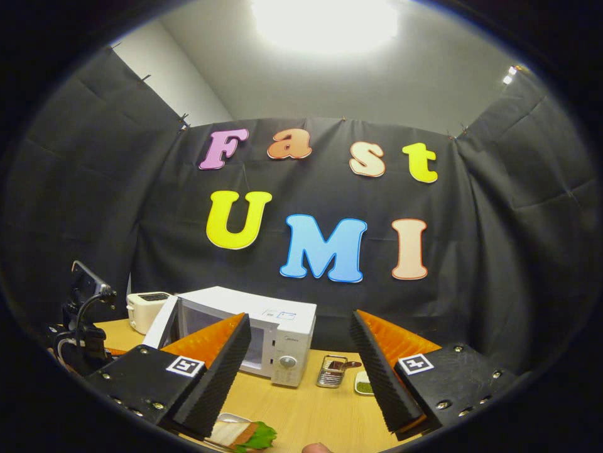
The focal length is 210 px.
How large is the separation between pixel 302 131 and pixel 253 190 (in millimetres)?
477

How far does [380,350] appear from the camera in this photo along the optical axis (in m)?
0.087

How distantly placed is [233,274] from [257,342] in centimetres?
44.4

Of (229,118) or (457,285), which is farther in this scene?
(229,118)

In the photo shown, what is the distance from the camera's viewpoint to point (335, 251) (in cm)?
84.7

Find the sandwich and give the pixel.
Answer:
[244,435]

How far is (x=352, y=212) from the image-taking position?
877mm

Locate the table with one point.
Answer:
(309,409)

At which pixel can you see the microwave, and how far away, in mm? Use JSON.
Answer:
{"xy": [253, 306], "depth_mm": 584}

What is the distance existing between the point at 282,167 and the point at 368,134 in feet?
1.721

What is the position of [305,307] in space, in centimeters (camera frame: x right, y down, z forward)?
(1.5, 32.2, 65.0)

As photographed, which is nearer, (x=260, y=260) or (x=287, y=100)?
(x=260, y=260)

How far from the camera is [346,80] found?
5.159ft

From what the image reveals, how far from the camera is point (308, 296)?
0.811m

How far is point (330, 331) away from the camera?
29.56 inches

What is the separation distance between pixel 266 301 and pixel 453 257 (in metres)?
0.839

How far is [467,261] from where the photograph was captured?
27.05 inches

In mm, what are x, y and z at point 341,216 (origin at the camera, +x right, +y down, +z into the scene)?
(177, -53, 879)

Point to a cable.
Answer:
(80,314)

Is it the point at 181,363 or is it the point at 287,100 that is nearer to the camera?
the point at 181,363

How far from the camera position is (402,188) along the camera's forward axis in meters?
0.867
